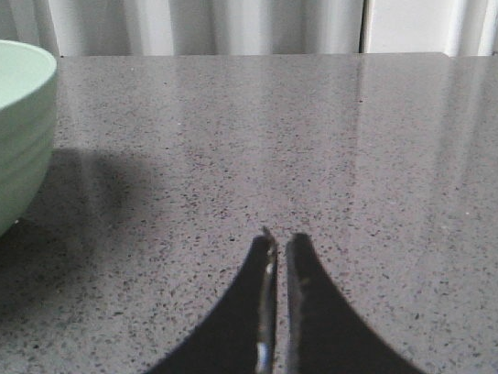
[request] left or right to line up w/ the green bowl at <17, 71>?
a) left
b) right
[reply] a) left
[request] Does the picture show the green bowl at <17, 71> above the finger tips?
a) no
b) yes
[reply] b) yes
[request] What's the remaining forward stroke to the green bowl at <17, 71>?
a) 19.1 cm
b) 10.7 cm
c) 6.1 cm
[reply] a) 19.1 cm
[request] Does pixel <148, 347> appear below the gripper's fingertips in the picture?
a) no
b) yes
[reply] b) yes
